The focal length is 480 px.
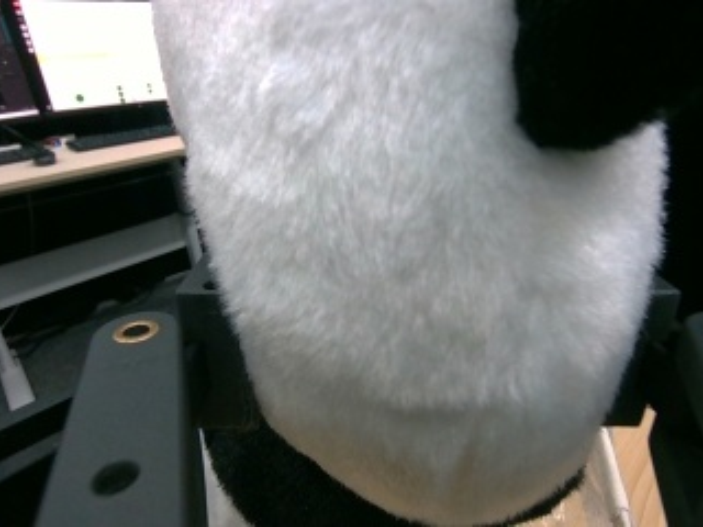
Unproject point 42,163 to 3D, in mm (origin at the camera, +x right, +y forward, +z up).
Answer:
(-897, 1417, 291)

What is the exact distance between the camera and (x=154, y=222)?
1.925m

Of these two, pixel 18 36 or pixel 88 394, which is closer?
pixel 88 394

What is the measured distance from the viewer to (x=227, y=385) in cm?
8.4

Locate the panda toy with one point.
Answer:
(414,253)

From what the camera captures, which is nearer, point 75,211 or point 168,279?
point 75,211

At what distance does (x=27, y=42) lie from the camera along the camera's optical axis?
5.240 feet

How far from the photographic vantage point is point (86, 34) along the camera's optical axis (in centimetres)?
168.6

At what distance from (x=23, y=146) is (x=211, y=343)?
189.0cm

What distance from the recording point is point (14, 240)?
1.763 m

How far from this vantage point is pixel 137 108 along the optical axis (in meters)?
1.827

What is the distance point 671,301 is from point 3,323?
2.185 meters

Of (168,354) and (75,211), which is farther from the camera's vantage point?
(75,211)

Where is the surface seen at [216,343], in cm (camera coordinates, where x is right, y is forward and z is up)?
(-2.3, 8.3, -1.4)

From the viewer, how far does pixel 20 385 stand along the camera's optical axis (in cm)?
160.0

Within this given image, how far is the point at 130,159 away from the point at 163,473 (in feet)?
5.198

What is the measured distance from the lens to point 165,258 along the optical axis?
2.209m

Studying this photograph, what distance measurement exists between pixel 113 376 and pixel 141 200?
81.22 inches
